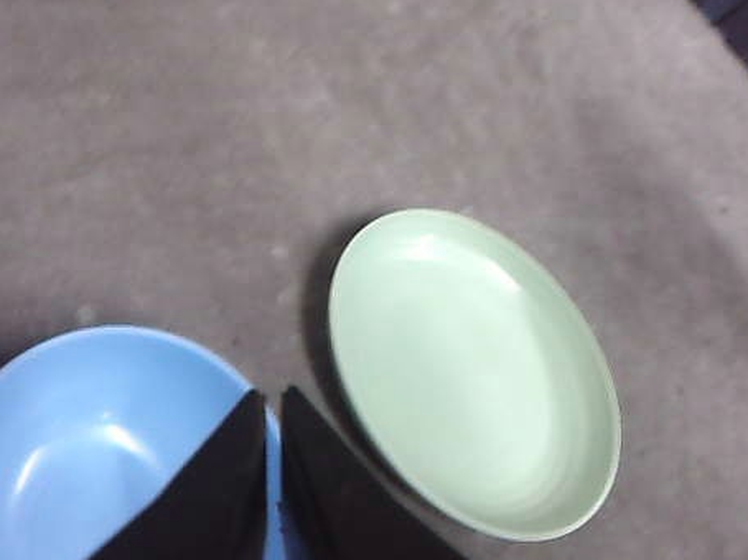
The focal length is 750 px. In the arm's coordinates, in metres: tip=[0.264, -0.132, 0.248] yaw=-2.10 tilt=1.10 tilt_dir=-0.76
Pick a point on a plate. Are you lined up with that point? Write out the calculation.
Plate: at (472, 369)
Where the gripper would land if it went straight down: below the image
Error right in the image ≈ 0.224 m
Error up in the image ≈ 0.169 m
Image right, in the arm's axes = (cos(yaw), sin(yaw)) = (cos(-2.10), sin(-2.10)) = (-0.505, -0.863)
Image up, in the arm's axes = (-sin(yaw), cos(yaw)) = (0.863, -0.505)
Move = error right × image right + error up × image up = 0.224 × (-0.505, -0.863) + 0.169 × (0.863, -0.505) = (0.033, -0.279) m
New position = tip + move = (0.264, -0.132) + (0.033, -0.279) = (0.297, -0.411) m
Distance to move = √(0.033² + (-0.279)²) = 0.281 m
Lined up (within 0.02 m)? 0.281 ≥ 0.02, so no
